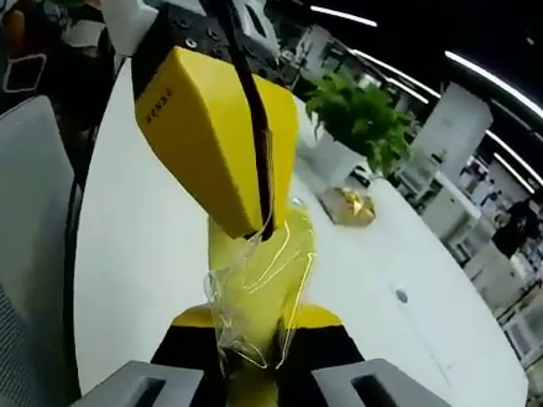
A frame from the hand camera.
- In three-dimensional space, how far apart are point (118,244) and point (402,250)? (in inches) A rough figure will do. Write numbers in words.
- Twenty-eight inches.
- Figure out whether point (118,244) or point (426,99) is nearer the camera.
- Point (118,244).
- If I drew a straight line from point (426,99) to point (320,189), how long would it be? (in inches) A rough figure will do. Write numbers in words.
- Two hundred seven inches.
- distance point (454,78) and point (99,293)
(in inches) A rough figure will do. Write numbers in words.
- Two hundred thirty-seven inches.
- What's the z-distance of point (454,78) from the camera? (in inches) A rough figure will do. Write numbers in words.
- One hundred fifty-five inches.
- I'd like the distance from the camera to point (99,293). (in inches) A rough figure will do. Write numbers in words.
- Ten inches.
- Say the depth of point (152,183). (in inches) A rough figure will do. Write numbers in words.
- Seventeen inches.
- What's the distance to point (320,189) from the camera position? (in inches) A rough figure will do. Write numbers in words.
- Twenty-nine inches.
